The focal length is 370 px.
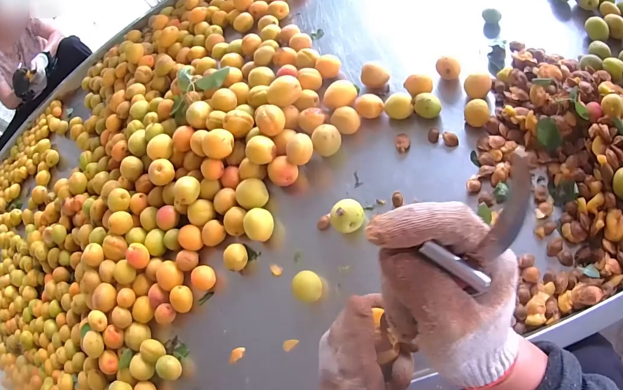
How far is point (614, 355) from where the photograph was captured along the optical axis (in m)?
0.262

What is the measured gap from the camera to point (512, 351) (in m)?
0.187

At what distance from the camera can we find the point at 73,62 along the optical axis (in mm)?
1113

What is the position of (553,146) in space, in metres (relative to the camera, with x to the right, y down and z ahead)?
(0.312, -0.073, 0.399)

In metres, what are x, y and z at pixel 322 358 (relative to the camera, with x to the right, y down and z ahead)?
(0.007, 0.128, 0.268)

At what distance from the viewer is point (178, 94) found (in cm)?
62.8

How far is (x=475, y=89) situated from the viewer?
1.564ft

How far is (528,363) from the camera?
0.184 meters

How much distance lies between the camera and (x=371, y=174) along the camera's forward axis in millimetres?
489

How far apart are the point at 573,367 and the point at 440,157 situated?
32.8cm

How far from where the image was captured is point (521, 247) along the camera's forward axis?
1.247 ft

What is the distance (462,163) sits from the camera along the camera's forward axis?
0.451 m

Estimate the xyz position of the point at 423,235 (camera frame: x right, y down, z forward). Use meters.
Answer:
(0.051, 0.018, 0.160)
